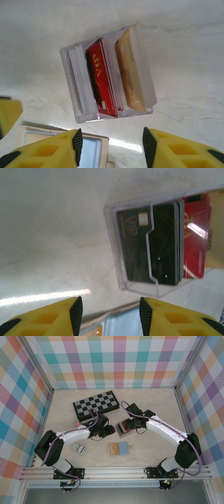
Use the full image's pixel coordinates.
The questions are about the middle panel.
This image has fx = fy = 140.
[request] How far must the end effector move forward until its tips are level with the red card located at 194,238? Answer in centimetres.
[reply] Roughly 6.7 centimetres.
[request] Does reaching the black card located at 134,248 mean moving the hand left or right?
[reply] Right.
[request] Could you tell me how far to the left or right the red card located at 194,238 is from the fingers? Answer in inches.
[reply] Right: 3.5 inches.
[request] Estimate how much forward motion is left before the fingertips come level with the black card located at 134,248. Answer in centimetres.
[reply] Roughly 6.2 centimetres.
